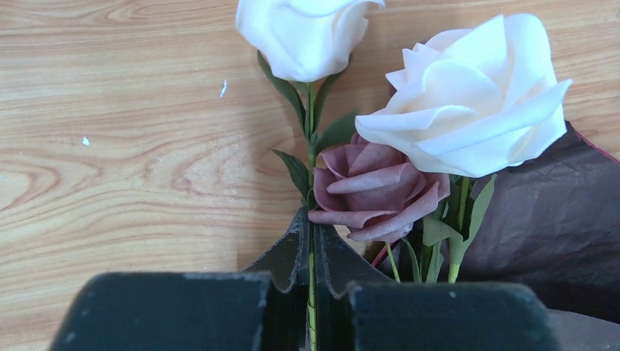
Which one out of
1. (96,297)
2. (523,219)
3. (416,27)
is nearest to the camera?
(96,297)

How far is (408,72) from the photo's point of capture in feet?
0.27

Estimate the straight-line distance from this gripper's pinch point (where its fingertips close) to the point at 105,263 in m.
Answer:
0.10

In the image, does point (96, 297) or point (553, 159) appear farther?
point (553, 159)

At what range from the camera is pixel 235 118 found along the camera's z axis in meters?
0.14

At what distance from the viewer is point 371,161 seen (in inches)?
4.16

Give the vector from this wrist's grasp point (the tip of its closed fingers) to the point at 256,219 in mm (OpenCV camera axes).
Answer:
(-27, 2, 1)

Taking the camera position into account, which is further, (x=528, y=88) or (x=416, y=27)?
(x=416, y=27)

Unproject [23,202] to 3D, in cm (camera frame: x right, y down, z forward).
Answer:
(-13.1, 1.1, 14.0)

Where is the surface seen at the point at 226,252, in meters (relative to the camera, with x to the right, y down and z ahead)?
(-0.044, 0.036, 0.154)

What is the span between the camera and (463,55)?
0.236 ft

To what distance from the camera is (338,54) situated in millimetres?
112

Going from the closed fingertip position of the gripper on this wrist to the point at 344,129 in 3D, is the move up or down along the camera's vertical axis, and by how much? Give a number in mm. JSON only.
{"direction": "up", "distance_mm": 38}

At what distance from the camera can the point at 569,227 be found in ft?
0.53

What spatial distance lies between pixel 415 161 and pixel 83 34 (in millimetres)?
137

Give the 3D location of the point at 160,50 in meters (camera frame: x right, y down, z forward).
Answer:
(-0.064, -0.052, 0.129)

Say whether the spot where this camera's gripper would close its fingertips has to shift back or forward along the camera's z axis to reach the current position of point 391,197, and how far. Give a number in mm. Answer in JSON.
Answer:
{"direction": "back", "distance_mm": 47}

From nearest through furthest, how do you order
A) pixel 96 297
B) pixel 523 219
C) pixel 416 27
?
pixel 96 297 → pixel 416 27 → pixel 523 219

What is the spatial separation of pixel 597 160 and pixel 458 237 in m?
0.09

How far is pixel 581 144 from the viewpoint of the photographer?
5.46 inches

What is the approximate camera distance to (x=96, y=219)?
0.474ft

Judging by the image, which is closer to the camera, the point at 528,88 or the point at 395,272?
the point at 528,88

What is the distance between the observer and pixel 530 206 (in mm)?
155

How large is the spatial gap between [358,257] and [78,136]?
0.13 metres

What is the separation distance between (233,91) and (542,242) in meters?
0.17

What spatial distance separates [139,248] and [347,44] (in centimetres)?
13.1

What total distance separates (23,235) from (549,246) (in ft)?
0.84
